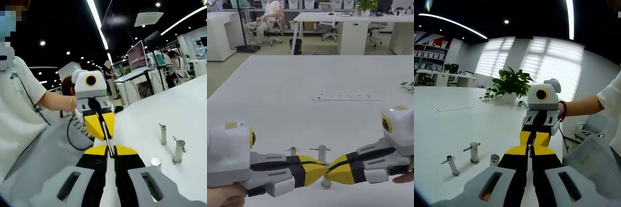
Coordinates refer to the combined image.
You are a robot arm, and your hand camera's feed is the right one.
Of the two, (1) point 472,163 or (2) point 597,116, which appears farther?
(2) point 597,116

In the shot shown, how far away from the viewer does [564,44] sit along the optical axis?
80.55 inches

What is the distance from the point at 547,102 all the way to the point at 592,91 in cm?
247.3

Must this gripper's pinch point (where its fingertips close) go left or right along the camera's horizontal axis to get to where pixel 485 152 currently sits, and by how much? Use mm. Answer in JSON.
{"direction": "left", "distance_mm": 123}

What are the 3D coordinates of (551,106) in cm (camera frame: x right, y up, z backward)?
(7.8, -0.6, -20.2)

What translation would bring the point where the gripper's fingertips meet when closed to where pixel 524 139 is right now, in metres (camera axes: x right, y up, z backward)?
(-0.006, 0.000, -0.035)

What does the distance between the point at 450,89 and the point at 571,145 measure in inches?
104.83

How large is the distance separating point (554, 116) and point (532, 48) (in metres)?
2.970

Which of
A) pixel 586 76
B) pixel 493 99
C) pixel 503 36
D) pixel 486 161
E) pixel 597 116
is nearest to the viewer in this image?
pixel 486 161

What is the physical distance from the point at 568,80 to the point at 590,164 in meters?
2.387

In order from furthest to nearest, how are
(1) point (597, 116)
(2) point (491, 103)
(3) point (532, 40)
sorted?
(3) point (532, 40) > (1) point (597, 116) > (2) point (491, 103)

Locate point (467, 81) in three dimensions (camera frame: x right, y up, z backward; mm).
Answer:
(-1798, 771, -2860)

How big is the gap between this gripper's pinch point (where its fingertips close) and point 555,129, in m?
0.075

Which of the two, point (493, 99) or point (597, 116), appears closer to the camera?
point (493, 99)

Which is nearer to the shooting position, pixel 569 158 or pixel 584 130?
pixel 569 158

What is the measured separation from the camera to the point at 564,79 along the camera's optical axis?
2.156m

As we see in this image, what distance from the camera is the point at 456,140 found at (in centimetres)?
23.5

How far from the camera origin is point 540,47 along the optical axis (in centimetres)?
240.4

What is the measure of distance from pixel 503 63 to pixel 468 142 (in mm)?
3269

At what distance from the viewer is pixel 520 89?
864 millimetres

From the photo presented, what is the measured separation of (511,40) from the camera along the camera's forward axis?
295.0 cm

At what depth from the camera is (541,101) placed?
0.674 feet

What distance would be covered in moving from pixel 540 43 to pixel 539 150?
3110 millimetres

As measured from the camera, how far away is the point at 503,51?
123.16 inches

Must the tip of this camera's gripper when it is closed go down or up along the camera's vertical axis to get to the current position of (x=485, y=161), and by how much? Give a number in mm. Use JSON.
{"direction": "down", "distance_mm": 99}

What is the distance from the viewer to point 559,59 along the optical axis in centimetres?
216.6

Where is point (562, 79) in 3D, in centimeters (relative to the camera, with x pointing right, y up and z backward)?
(119.2, 65.4, -218.0)
